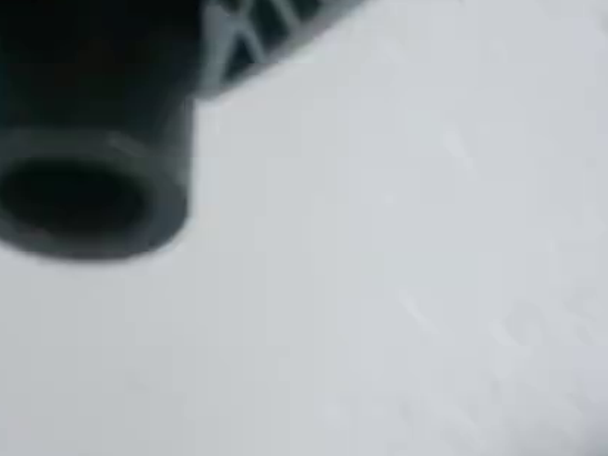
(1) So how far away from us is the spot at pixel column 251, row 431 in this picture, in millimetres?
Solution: Approx. 250mm.
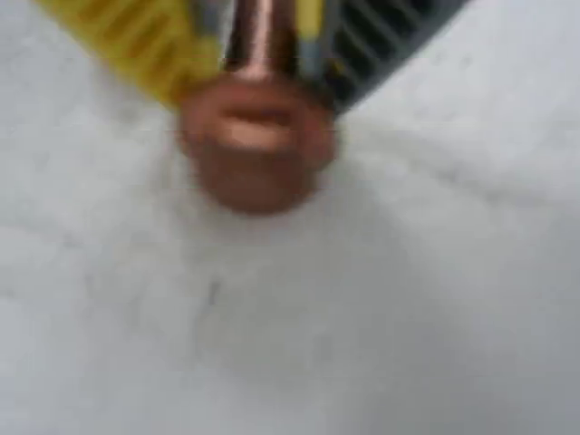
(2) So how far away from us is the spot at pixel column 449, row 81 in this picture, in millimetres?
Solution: Approx. 95mm.
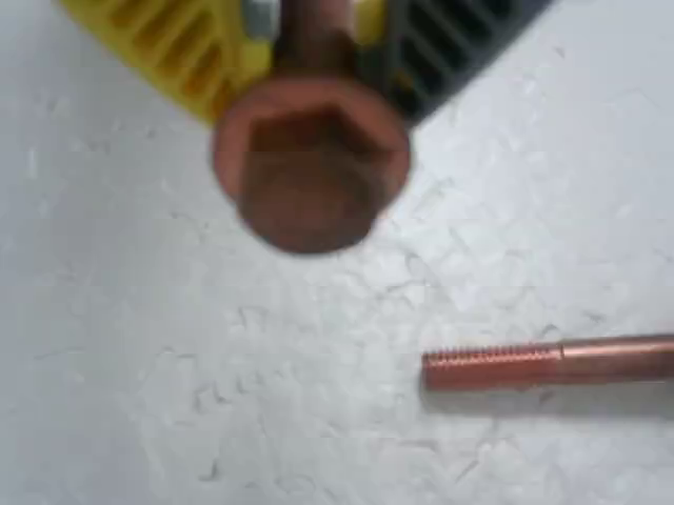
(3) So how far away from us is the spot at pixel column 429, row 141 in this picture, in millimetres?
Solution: Approx. 207mm.
